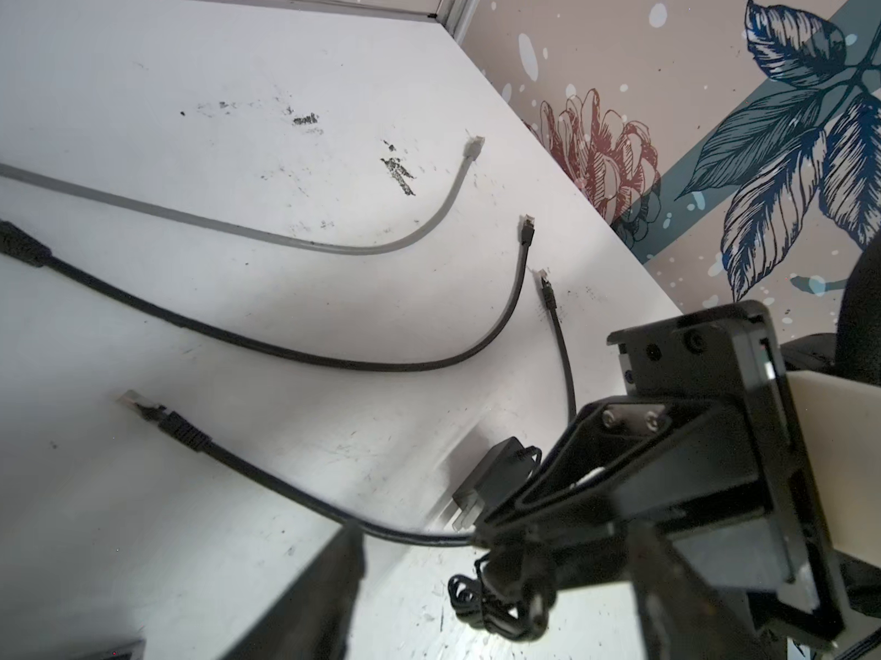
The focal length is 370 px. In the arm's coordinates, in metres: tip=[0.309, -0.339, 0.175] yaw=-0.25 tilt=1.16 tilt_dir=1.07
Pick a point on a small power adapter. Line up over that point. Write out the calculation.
Small power adapter: at (509, 461)
Going straight down, the gripper lands at: (483, 538)
Gap right in the image ≈ 0.097 m
Gap up in the image ≈ 0.068 m
Image right, in the arm's axes = (cos(yaw), sin(yaw)) = (cos(-0.25), sin(-0.25)) = (0.969, -0.247)
Image up, in the arm's axes = (-sin(yaw), cos(yaw)) = (0.247, 0.969)
Move = gap right * image right + gap up * image up = 0.097 * (0.969, -0.247) + 0.068 * (0.247, 0.969) = (0.111, 0.042) m
Goal = tip + move = (0.309, -0.339) + (0.111, 0.042) = (0.420, -0.297) m
Length of the move = sqrt(0.111^2 + 0.042^2) = 0.119 m
Already lined up (within 0.02 m)? 0.119 >= 0.02, so no
